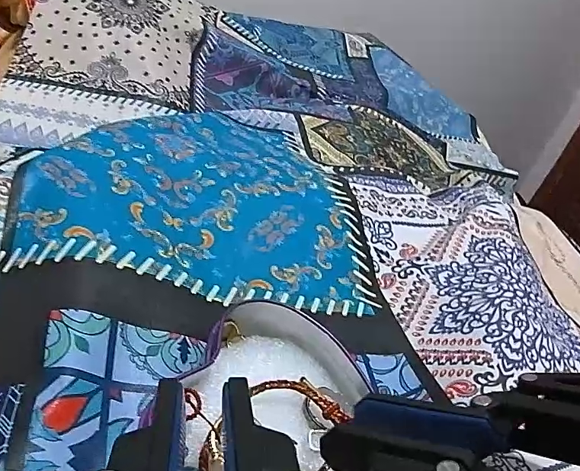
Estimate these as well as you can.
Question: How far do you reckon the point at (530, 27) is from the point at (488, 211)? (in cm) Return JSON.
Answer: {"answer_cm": 176.9}

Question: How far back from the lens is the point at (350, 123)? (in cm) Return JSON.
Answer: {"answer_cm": 52.4}

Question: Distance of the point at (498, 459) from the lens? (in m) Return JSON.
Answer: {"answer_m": 0.177}

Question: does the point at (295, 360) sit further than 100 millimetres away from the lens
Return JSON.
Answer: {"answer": true}

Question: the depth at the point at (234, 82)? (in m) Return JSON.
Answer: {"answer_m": 0.624}

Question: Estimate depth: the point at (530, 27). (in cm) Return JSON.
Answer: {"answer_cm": 164.4}

